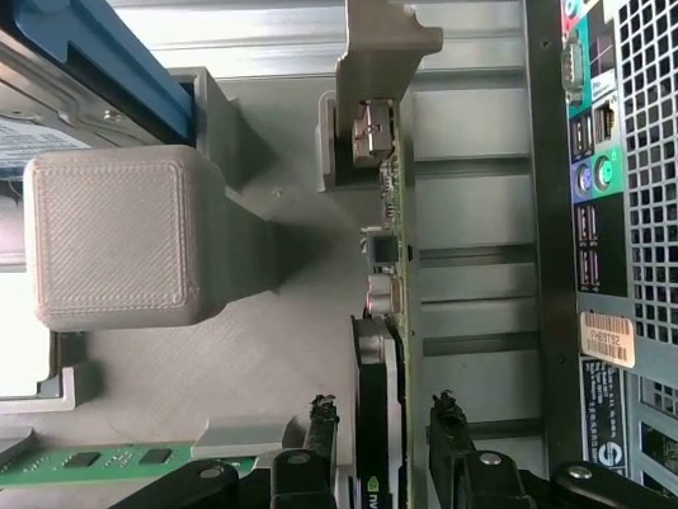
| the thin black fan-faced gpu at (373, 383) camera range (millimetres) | 140 |
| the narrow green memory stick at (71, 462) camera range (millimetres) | 201 |
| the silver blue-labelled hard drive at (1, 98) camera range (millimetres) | 119 |
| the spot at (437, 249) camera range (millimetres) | 223 |
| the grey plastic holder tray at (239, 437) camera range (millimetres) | 202 |
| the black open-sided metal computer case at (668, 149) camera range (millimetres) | 145 |
